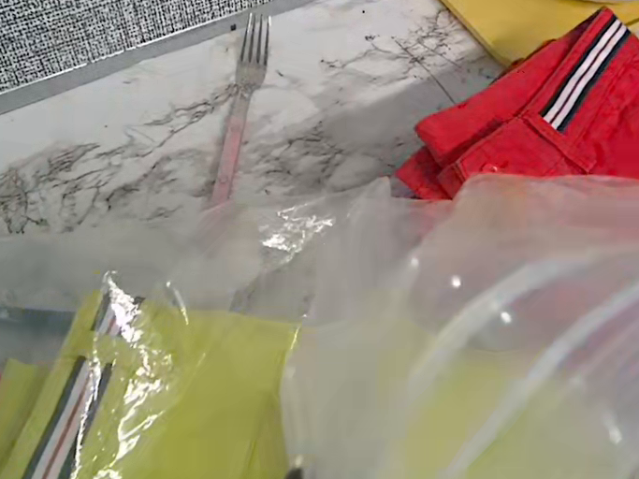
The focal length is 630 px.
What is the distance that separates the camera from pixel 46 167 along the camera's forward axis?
18.16 inches

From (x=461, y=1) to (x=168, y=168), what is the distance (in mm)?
314

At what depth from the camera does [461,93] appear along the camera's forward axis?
53.0 cm

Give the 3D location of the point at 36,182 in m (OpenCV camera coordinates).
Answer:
(-0.207, -0.040, 0.453)

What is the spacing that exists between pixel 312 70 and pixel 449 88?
4.66 inches

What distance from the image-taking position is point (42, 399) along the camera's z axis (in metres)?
0.268

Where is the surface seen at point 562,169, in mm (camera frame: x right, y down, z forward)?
(149, -42, 385)

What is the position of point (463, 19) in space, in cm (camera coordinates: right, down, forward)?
(13.4, -19.2, 56.0)

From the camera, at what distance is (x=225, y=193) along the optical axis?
1.511 feet

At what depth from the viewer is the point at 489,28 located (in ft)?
1.831

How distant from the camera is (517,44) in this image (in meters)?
0.551

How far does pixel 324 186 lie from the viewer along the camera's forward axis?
473 millimetres

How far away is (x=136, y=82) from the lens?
506 mm

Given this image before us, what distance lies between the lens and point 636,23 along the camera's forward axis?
0.583 m
